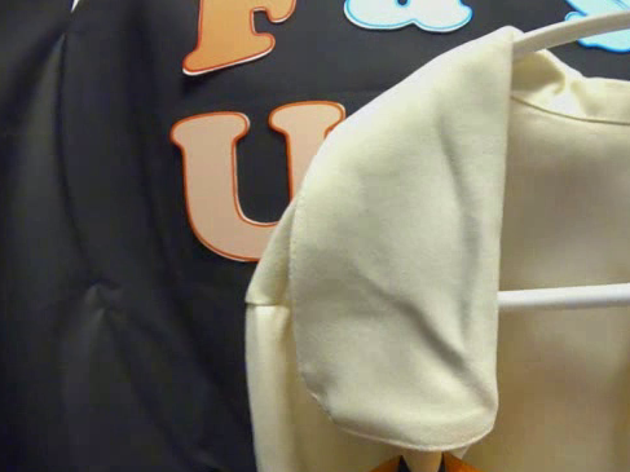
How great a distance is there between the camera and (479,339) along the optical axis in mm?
85

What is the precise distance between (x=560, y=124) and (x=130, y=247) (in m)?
0.95

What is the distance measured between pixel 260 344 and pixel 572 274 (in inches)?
4.12

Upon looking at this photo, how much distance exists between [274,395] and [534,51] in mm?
153

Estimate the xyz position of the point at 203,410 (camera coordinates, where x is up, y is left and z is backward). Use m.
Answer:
(-0.499, 0.318, -0.974)

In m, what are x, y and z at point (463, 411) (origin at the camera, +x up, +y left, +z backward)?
(-0.046, -0.033, -0.083)

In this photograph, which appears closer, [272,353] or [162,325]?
[272,353]

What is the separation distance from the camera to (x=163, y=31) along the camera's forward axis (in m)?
0.81

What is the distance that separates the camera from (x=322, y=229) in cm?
9.8

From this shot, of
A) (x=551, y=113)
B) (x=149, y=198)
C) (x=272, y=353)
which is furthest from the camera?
(x=149, y=198)

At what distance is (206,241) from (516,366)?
0.81 meters

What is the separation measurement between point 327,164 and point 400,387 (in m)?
0.06

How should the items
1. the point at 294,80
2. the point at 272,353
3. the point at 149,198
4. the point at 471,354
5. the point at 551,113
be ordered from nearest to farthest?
the point at 471,354 < the point at 551,113 < the point at 272,353 < the point at 294,80 < the point at 149,198

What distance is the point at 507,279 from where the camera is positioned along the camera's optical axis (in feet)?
0.37

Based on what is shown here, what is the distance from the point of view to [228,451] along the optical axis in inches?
38.80

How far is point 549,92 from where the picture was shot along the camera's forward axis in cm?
10.8

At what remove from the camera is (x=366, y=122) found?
0.10 meters

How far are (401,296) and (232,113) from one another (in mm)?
787

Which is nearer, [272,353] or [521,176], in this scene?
[521,176]

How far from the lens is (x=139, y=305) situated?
91.1 cm

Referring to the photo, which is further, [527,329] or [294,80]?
[294,80]

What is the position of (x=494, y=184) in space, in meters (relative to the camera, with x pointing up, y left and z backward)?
(0.015, -0.042, -0.091)

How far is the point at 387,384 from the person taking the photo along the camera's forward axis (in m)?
0.09
